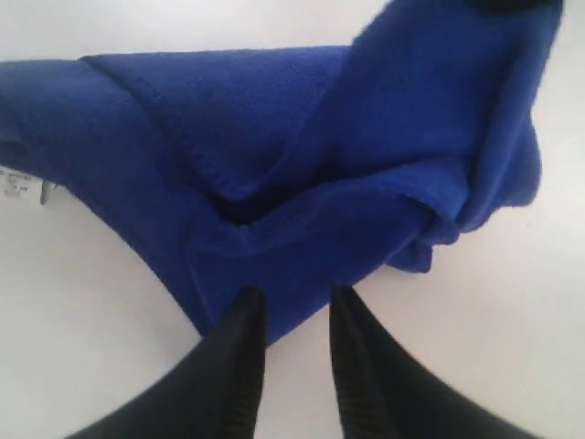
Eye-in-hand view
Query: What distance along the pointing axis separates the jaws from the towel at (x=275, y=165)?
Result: About 7.4 centimetres.
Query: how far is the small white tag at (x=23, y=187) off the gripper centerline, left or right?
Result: It comes to 11.8 centimetres left.
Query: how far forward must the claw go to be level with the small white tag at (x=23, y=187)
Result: 8.6 centimetres ahead.
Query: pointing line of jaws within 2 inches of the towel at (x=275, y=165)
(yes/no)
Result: yes
